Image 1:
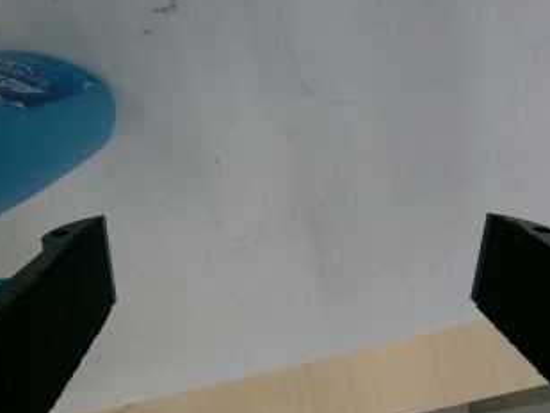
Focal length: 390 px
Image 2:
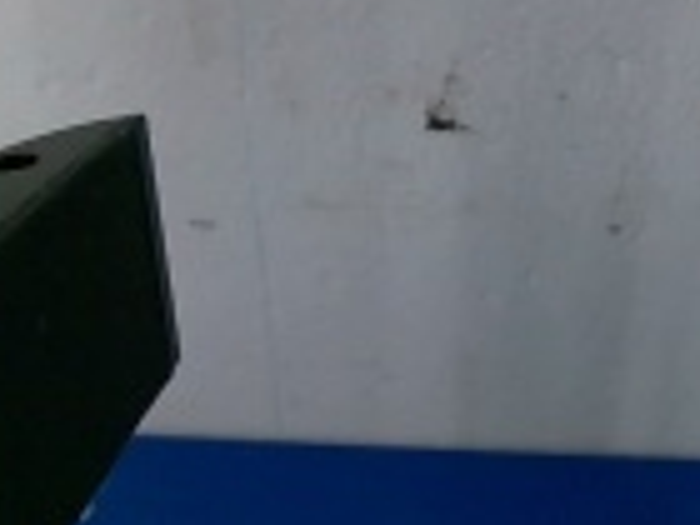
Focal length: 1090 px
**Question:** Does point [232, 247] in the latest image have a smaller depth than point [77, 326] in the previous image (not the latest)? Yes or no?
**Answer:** no

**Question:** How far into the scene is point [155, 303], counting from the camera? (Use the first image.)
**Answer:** about 29 cm

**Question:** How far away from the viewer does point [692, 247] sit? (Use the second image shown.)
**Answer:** about 22 cm

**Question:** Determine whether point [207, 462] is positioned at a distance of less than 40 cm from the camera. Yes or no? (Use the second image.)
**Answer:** yes

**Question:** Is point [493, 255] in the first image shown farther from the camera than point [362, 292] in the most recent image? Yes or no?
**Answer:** no

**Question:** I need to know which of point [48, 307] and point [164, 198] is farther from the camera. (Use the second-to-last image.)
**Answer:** point [164, 198]

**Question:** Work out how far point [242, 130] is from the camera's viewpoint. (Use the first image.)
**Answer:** about 24 cm

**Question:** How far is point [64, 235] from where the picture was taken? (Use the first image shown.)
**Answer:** about 8 cm

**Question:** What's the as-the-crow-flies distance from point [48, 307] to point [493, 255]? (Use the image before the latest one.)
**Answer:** about 10 cm

